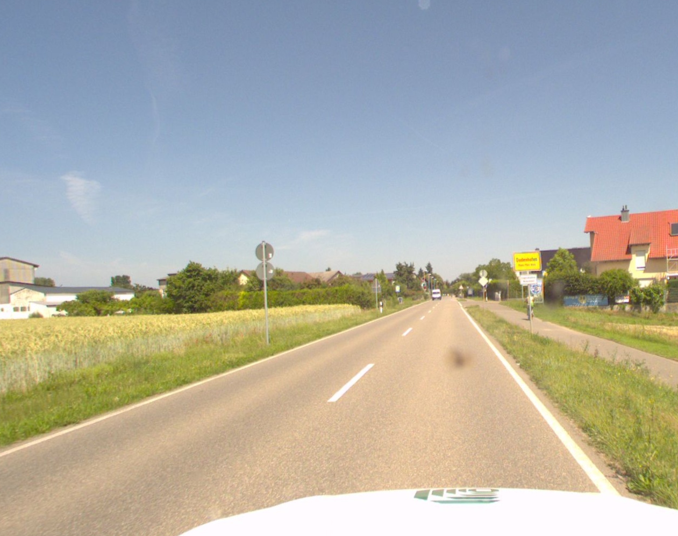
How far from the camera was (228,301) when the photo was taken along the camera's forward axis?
6805 centimetres

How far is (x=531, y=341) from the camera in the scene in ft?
46.1

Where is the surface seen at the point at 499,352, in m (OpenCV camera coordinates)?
(4.13, 2.14, 12.75)

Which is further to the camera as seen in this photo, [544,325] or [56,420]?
[544,325]

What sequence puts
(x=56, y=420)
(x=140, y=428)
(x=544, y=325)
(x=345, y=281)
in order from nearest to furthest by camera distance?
1. (x=140, y=428)
2. (x=56, y=420)
3. (x=544, y=325)
4. (x=345, y=281)

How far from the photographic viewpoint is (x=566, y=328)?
82.4 feet

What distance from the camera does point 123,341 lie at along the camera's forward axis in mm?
14644

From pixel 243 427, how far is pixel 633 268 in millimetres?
52158

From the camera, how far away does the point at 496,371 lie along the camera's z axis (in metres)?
9.80

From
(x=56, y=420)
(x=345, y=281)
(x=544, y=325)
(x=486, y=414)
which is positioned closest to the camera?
(x=486, y=414)

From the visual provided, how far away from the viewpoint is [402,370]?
10494 mm

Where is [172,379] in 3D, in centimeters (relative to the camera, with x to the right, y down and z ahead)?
(-307, 216, 1097)

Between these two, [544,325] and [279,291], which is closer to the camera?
[544,325]

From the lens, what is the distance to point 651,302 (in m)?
38.7

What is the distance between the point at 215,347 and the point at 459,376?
31.9 feet

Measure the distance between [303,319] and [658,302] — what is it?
2984 centimetres

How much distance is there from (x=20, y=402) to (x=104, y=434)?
340cm

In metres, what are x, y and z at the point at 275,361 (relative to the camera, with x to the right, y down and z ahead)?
(-1.49, 2.38, 13.92)

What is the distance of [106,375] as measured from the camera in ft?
38.6

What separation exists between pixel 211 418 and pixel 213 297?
209ft

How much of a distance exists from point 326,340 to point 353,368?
8.70 meters

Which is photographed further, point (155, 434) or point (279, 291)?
point (279, 291)

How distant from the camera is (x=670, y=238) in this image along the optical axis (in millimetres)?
47864
